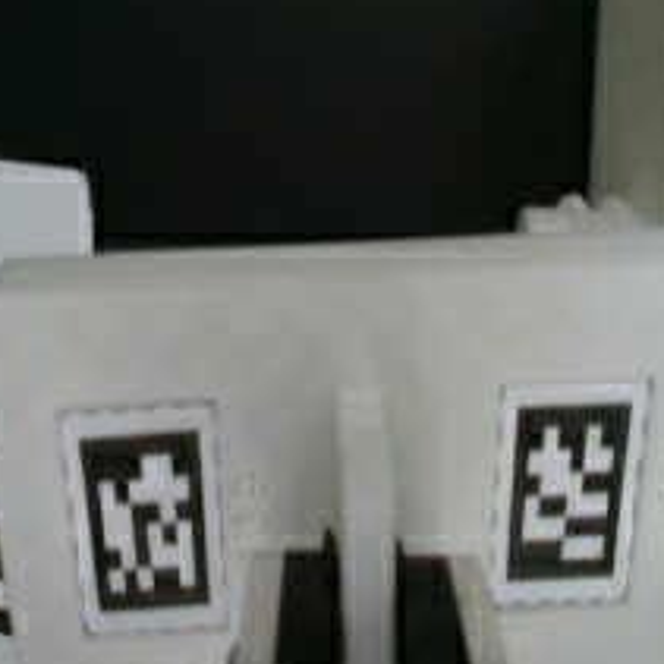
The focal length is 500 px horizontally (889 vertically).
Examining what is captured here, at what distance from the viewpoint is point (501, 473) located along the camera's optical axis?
0.106 metres

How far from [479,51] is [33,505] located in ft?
0.440

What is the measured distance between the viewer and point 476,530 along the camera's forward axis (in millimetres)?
108

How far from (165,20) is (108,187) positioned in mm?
37

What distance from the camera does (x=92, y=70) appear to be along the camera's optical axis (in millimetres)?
163

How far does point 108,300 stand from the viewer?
99 mm

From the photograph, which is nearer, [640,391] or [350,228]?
[640,391]

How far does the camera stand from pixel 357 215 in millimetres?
158

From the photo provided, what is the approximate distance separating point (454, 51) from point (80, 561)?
12.5cm

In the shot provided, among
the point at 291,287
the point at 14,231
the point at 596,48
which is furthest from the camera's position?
the point at 14,231

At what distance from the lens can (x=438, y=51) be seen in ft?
0.492

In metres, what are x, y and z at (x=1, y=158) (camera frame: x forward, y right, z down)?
(0.169, -0.112, -0.033)

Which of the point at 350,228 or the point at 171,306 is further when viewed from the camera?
the point at 350,228

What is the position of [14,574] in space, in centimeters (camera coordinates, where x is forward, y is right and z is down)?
(10.9, -6.9, 3.0)

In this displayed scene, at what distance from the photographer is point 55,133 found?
6.56 inches

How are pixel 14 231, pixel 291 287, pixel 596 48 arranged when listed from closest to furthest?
pixel 291 287 < pixel 596 48 < pixel 14 231

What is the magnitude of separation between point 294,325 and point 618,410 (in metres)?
0.068

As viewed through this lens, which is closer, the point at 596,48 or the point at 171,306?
the point at 171,306

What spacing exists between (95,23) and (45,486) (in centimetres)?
9.4

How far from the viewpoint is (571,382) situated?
103mm

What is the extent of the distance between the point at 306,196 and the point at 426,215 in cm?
3.8

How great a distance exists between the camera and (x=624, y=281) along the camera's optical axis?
0.099 metres

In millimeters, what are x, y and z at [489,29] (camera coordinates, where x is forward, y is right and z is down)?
(148, 47, -51)
